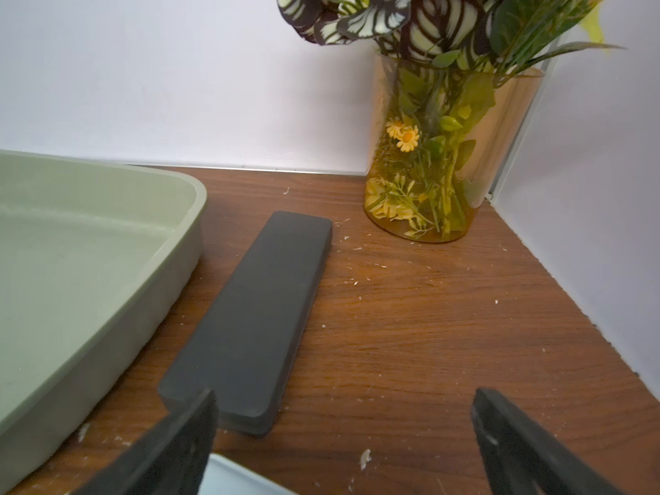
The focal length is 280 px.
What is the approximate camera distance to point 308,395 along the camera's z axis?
18.9 centimetres

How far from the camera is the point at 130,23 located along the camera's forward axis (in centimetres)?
35.5

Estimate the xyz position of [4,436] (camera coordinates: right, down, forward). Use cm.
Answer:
(-13.8, 7.5, 11.8)

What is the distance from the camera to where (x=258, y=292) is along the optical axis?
220mm

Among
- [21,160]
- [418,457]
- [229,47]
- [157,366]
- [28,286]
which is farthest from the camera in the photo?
[229,47]

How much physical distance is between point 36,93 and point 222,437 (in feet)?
1.671

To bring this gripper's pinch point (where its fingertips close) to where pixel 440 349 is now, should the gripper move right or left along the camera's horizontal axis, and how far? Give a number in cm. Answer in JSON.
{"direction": "right", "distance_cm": 8.7}

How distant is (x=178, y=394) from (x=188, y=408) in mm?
93

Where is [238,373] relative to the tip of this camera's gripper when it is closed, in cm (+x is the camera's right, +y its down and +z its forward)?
(-5.7, 2.1, 7.5)

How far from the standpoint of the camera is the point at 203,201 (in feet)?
0.762

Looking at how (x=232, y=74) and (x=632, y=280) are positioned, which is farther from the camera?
(x=232, y=74)

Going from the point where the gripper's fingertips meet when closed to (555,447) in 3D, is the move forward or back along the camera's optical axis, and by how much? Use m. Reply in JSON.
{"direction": "back", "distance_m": 0.032}

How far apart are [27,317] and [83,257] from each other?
0.066 meters

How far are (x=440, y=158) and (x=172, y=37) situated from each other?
37.2 cm

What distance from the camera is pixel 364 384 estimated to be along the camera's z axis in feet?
0.644

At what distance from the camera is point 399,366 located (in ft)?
0.682

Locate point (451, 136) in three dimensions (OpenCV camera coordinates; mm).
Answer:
(116, -99, 266)

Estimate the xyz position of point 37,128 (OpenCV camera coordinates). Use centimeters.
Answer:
(-43.2, -16.3, 41.1)

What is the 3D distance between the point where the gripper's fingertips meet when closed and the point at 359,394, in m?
0.107

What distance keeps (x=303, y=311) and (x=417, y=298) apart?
0.111 meters

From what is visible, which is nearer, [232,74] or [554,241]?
[554,241]

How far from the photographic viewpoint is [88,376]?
0.149m

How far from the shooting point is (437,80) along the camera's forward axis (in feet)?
0.798

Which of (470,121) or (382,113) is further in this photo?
(382,113)

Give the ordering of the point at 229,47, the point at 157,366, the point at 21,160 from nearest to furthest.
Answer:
the point at 157,366 < the point at 21,160 < the point at 229,47

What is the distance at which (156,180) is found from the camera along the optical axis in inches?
11.03

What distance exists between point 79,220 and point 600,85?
56.4 centimetres
